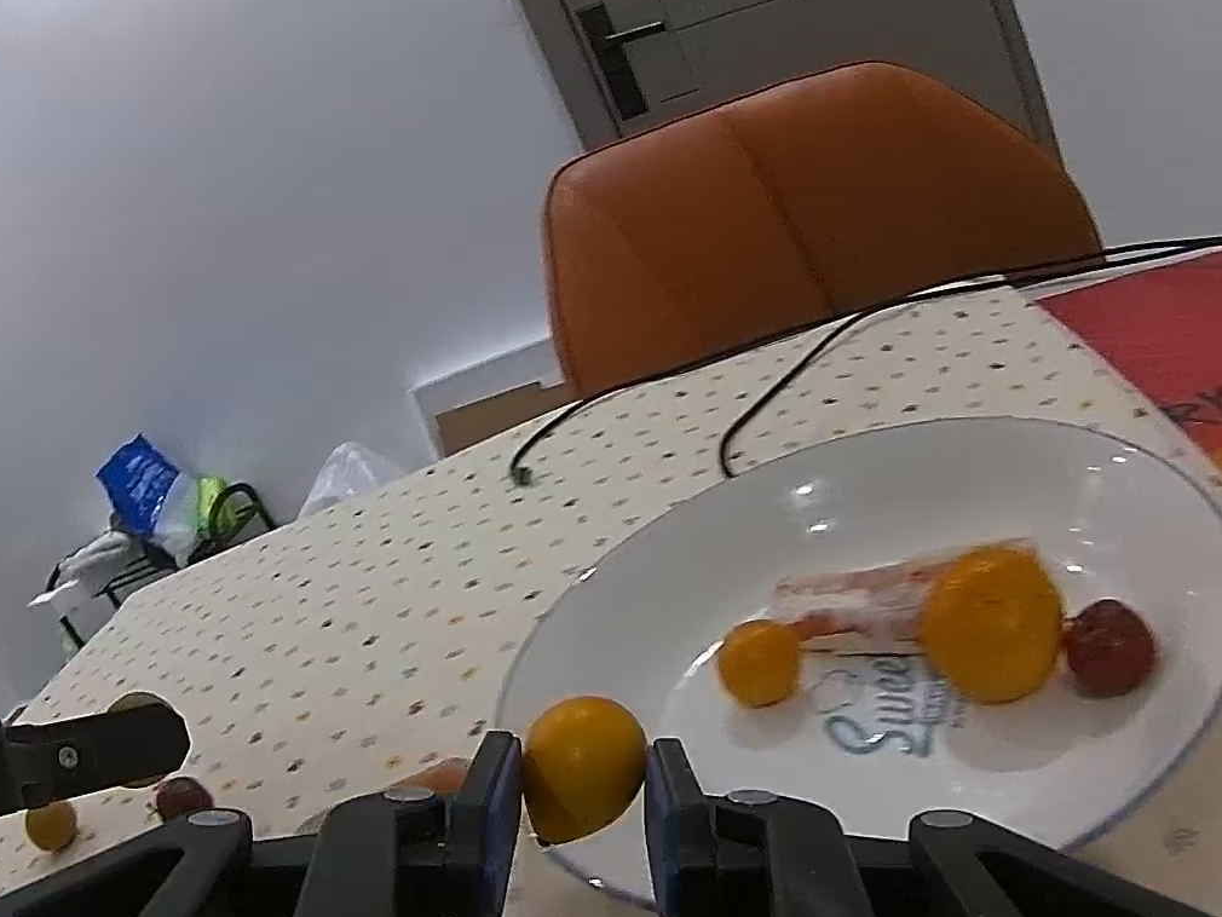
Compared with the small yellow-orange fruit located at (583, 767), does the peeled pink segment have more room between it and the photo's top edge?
no

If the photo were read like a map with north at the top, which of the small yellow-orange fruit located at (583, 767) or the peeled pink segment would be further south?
the small yellow-orange fruit

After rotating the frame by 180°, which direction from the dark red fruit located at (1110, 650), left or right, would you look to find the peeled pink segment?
right

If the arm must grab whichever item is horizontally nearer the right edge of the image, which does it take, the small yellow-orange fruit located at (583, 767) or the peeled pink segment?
the peeled pink segment

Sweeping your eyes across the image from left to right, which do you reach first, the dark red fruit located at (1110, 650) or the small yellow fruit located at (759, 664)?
the small yellow fruit

